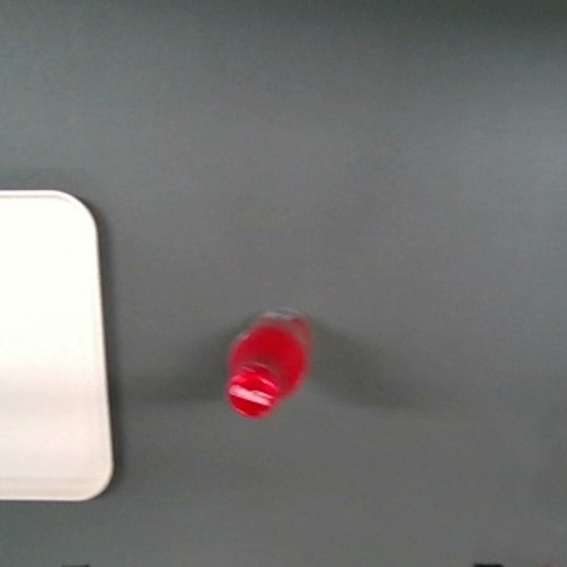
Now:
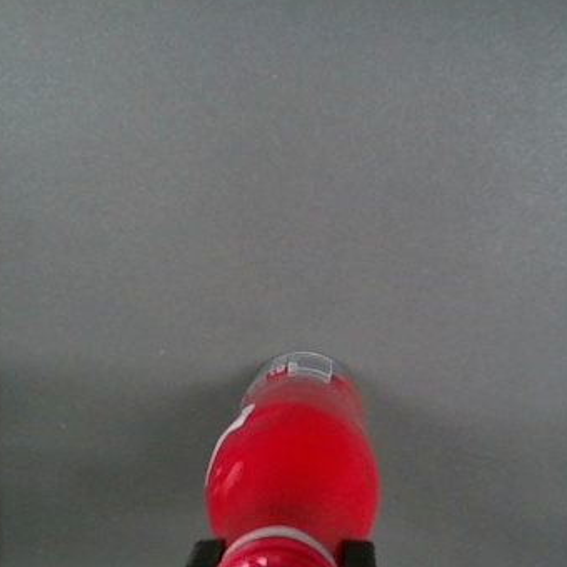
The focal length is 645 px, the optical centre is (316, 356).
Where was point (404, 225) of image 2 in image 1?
[335, 234]
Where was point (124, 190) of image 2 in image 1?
[183, 226]
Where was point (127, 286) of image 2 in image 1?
[188, 276]
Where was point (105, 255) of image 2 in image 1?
[176, 261]
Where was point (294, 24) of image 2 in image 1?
[268, 131]
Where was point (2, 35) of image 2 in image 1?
[115, 148]
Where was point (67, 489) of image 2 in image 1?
[162, 389]
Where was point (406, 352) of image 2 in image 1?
[341, 304]
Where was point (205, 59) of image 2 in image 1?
[222, 153]
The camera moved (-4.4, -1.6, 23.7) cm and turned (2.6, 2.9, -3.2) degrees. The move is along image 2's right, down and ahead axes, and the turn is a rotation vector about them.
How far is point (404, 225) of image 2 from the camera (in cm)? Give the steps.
In image 1: (335, 234)
Lens distortion: small
Without the rotation = (335, 234) rotated by (-2.6, -2.9, 3.2) degrees = (308, 264)
Parallax in x = 308 − 404 = -96 px
Pixels from centre = 308 − 316 = -8 px
Depth = (focal length × move right − pixels from centre × move ahead) / parallax = (645 × (-4.4) − (-8) × 23.7) / (-96) = (-2838 − (-189.6)) / (-96) = -2648.4 / (-96) = 27.6 cm
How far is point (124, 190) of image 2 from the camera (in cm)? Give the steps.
In image 1: (183, 226)
Lens distortion: small
Without the rotation = (183, 226) rotated by (-2.6, -2.9, 3.2) degrees = (157, 247)
Parallax in y = 247 − 190 = 57 px
Pixels from centre = 247 − 356 = -109 px
Depth = (focal length × move down − pixels from centre × move ahead) / parallax = (645 × (-1.6) − (-109) × 23.7) / 57 = (-1032 − (-2583.3)) / 57 = 1551.3 / 57 = 27.2 cm
